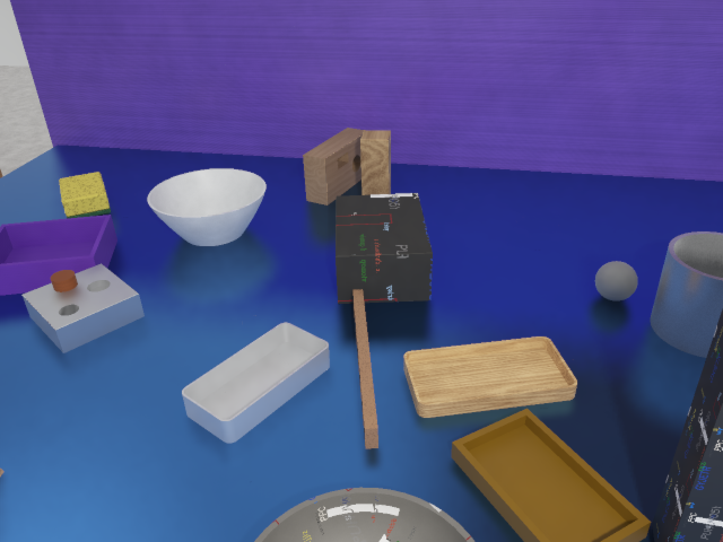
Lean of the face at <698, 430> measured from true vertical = 0°
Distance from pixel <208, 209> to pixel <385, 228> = 29.5 cm
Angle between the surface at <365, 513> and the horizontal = 72°
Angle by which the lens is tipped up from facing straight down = 58°
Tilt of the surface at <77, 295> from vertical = 90°
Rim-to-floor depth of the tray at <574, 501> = 1.1 cm
